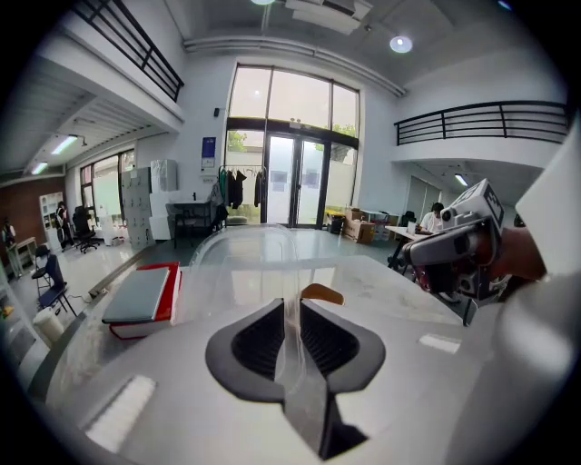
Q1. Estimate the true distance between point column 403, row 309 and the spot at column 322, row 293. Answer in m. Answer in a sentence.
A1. A string stretched from point column 403, row 309 to the spot at column 322, row 293 would measure 0.29 m.

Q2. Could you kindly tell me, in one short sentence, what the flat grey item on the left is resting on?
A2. The flat grey item is resting on a red and white object.

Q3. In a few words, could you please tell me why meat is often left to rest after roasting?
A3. To keep its juices in

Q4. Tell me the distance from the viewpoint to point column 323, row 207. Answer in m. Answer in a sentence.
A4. The z-distance from the camera to point column 323, row 207 is 3.72 m.

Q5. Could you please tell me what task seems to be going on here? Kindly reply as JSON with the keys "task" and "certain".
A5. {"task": "handling objects on a tabletop with grippers", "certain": false}

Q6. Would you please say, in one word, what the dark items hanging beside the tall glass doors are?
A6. Clothes

